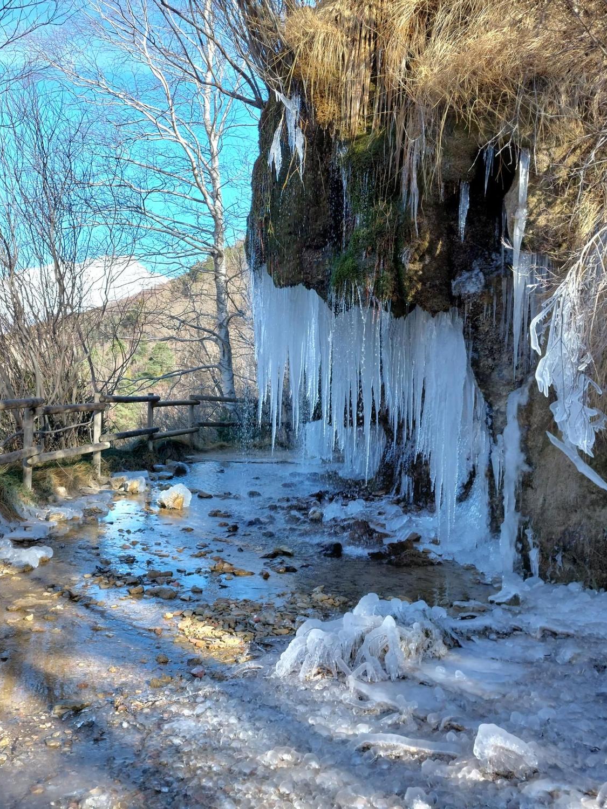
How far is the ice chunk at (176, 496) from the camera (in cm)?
691.8
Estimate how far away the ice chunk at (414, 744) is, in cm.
227.7
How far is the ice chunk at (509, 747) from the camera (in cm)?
215.4
